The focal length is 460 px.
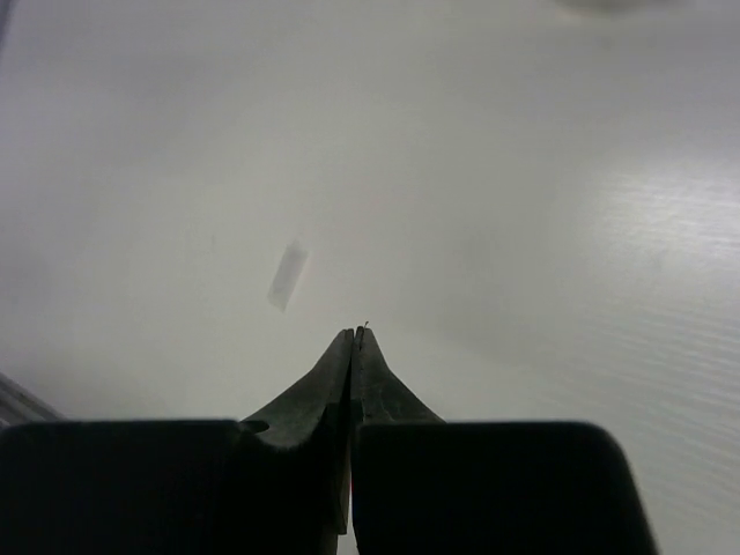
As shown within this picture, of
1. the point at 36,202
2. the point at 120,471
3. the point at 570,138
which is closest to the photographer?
the point at 120,471

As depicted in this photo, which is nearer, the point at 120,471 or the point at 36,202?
the point at 120,471

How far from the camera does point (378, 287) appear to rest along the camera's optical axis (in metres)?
0.29

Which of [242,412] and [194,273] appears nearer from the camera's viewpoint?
[242,412]

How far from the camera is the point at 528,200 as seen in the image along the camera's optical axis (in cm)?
25.5

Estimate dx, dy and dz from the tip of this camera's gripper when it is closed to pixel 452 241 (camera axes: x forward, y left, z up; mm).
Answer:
(122, -53, 43)

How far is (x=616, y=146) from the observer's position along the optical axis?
0.785 feet

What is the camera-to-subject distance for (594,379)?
0.750 feet

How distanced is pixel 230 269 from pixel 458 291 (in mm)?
174

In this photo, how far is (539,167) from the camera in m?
0.26

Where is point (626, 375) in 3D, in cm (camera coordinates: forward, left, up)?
(22.3, -12.5, -4.7)

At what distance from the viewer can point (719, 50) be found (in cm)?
22.5

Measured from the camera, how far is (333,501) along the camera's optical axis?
0.175 feet

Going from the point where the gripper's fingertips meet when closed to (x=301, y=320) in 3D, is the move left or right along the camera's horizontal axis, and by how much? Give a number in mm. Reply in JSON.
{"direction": "left", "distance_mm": 43}

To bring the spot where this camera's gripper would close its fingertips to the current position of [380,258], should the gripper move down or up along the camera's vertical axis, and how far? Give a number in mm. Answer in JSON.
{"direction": "up", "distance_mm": 33}

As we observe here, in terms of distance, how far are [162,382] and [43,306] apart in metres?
0.18

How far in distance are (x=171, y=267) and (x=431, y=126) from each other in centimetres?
23.3

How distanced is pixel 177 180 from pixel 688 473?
39.3cm

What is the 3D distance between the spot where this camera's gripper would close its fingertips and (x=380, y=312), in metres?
0.14

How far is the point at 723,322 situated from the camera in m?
0.21

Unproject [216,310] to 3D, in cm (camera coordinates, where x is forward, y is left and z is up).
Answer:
(34.2, 11.6, -2.2)

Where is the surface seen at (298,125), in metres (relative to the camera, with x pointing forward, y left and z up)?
(0.333, 0.053, 0.113)

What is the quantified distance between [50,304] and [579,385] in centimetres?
46.5

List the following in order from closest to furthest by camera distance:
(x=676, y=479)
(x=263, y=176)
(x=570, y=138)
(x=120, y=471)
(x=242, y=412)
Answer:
(x=120, y=471), (x=676, y=479), (x=570, y=138), (x=242, y=412), (x=263, y=176)

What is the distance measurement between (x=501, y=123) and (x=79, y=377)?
40.5 cm

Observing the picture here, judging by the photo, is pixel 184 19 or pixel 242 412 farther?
pixel 184 19

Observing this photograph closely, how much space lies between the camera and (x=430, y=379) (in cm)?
26.5
